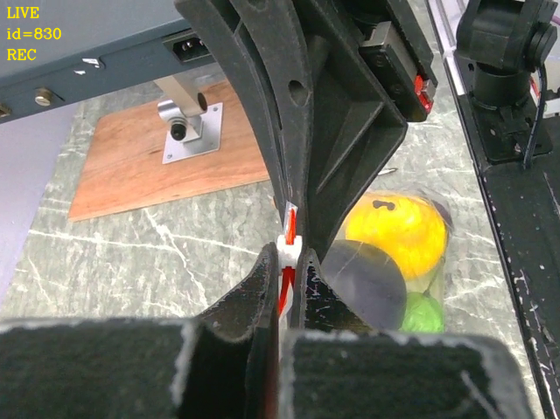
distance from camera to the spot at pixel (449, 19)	56 centimetres
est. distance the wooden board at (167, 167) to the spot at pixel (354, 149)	49 centimetres
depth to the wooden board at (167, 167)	61 centimetres
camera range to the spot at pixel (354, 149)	17 centimetres
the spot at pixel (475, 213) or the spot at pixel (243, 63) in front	the spot at pixel (243, 63)
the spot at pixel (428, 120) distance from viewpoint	49 centimetres
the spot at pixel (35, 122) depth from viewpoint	73 centimetres
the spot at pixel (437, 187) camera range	44 centimetres
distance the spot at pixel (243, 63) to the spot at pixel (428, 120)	41 centimetres
